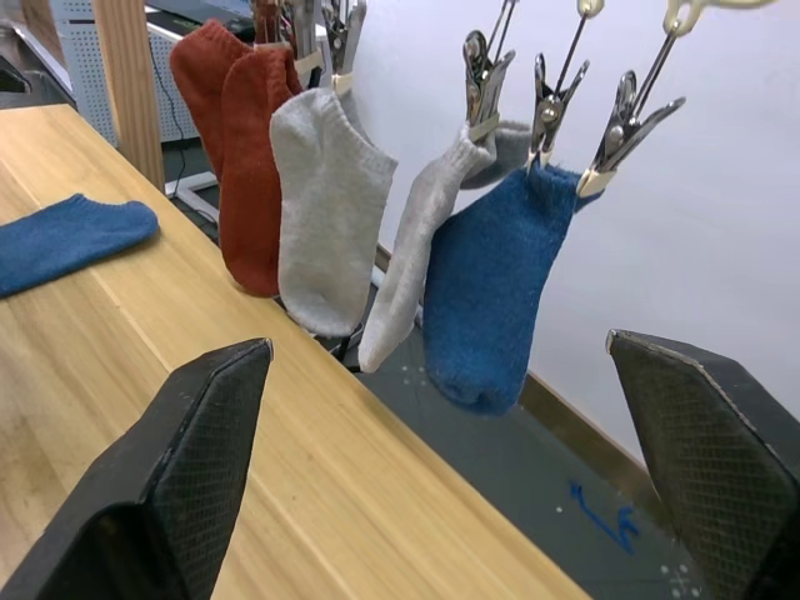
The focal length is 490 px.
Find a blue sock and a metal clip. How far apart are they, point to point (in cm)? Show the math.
Blue sock: at (495, 250), depth ≈ 28.5 cm
Metal clip: at (484, 74), depth ≈ 25.3 cm
Difference across the image ≈ 8.9 cm
Depth difference = 28.5 - 25.3 = 3.2 cm
Total distance = sqrt(difference across the image^2 + depth difference^2) = sqrt(8.9^2 + 3.2^2) = 9.5 cm
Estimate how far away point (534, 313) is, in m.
0.294
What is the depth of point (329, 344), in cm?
40.7
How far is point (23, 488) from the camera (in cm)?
26.0
